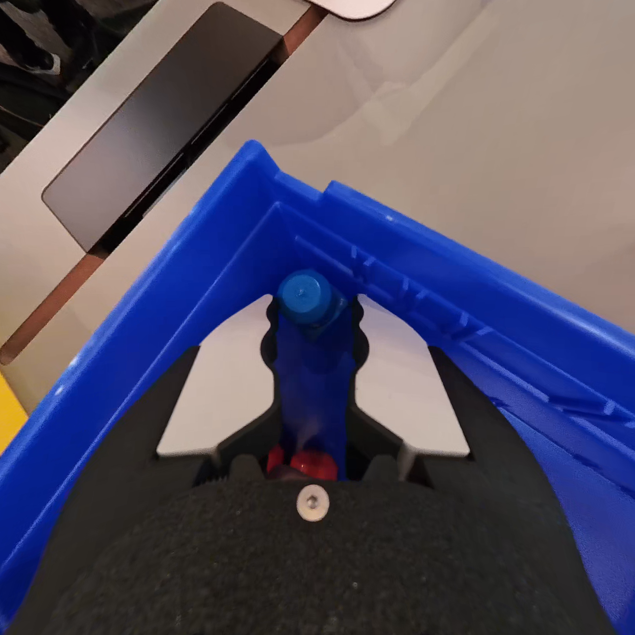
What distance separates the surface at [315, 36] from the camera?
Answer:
I'd say 22.6 centimetres.
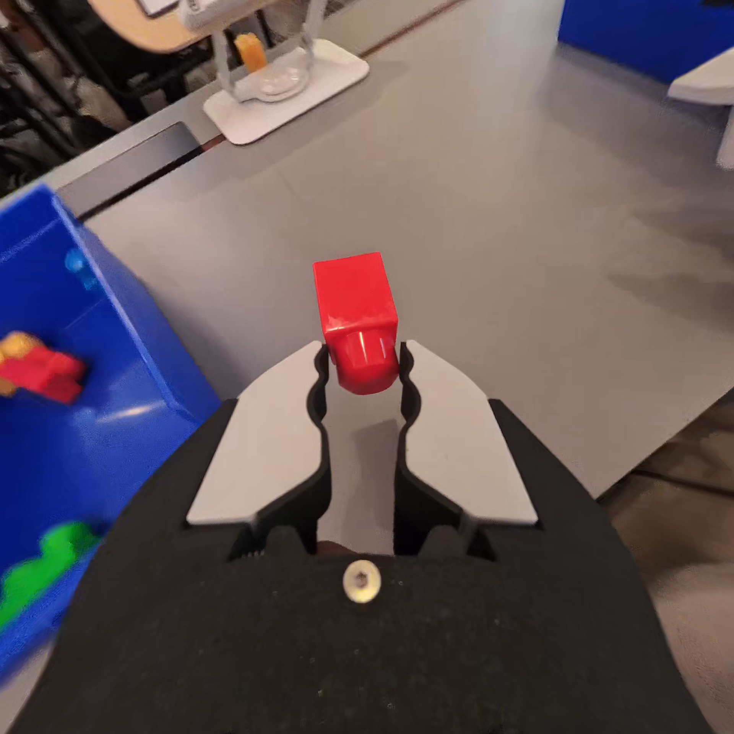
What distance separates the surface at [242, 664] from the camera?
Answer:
I'd say 4.1 centimetres.
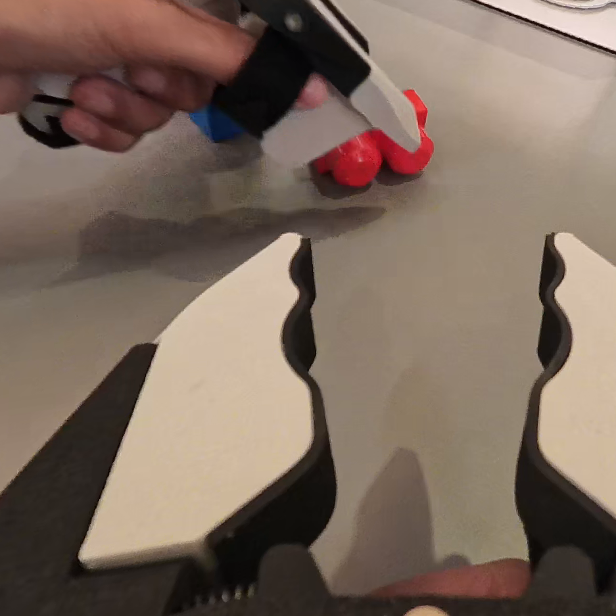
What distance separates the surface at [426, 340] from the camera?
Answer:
I'd say 22.3 centimetres.
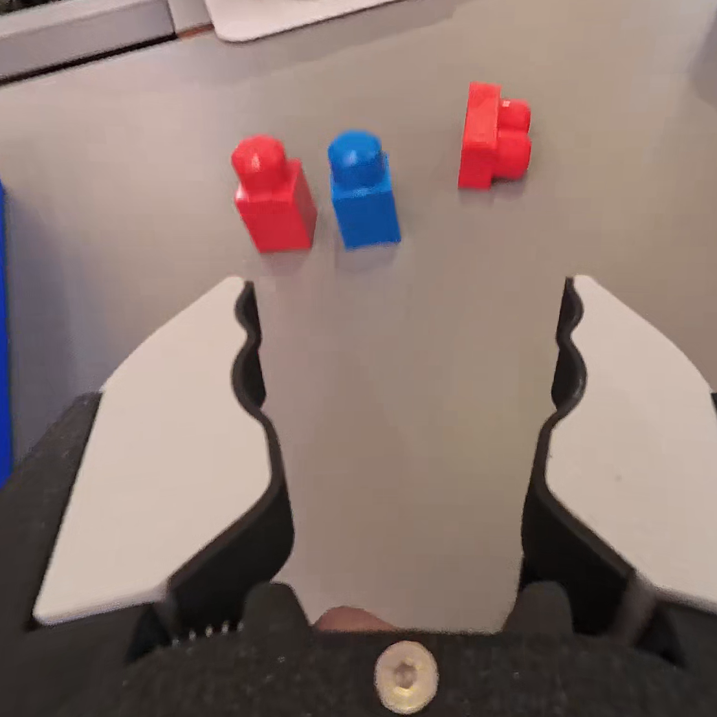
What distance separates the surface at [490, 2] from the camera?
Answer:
I'd say 42.8 centimetres.
